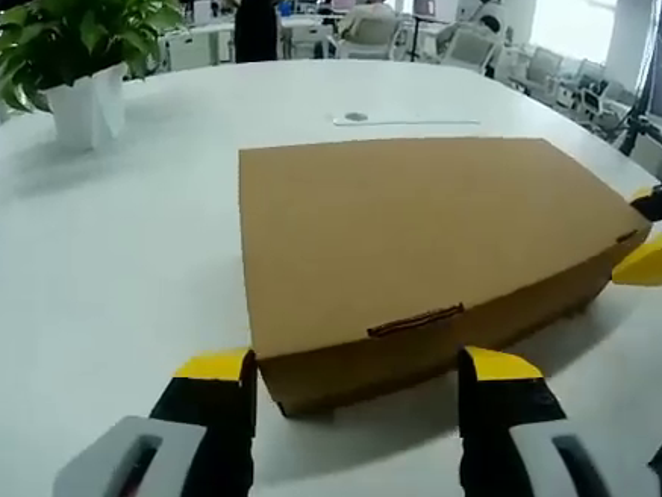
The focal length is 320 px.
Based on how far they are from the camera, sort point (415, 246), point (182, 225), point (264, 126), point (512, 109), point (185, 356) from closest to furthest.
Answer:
point (415, 246), point (185, 356), point (182, 225), point (264, 126), point (512, 109)

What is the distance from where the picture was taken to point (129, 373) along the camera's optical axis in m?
0.17

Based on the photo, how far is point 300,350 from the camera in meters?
0.10

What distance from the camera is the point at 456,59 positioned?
2.32 metres

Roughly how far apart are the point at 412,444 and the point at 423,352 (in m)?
0.07

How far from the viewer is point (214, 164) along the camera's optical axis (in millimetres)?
373

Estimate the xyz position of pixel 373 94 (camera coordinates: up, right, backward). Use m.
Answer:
(0.323, 0.088, -0.615)

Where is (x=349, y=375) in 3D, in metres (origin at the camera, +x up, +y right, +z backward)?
(-0.054, 0.007, -0.129)

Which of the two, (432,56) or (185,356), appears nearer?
(185,356)

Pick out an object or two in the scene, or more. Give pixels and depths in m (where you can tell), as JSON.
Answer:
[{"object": "broad white table", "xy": [61, 284]}, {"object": "potted plant", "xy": [79, 41]}, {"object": "cardboard shoe box", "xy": [415, 240], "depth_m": 0.142}]

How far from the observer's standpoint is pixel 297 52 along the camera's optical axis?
262.0 centimetres

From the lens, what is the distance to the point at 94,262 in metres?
0.24

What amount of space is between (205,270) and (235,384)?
173 millimetres

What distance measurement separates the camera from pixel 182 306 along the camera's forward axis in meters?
0.22

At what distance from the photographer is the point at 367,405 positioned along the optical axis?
0.17 meters

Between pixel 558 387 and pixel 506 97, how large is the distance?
2.792 feet

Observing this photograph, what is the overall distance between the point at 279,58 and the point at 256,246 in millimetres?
3090

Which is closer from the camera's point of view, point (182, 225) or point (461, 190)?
point (461, 190)
